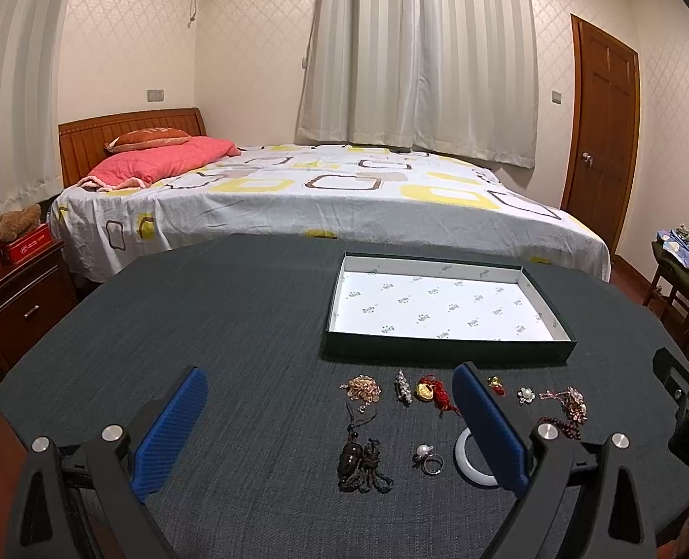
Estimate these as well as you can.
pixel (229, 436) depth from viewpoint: 231 mm
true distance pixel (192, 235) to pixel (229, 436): 670 mm
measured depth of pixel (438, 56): 1473 mm
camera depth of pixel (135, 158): 1006 mm
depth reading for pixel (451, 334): 369 mm
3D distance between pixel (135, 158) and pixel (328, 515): 1411 mm
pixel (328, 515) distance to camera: 175 mm
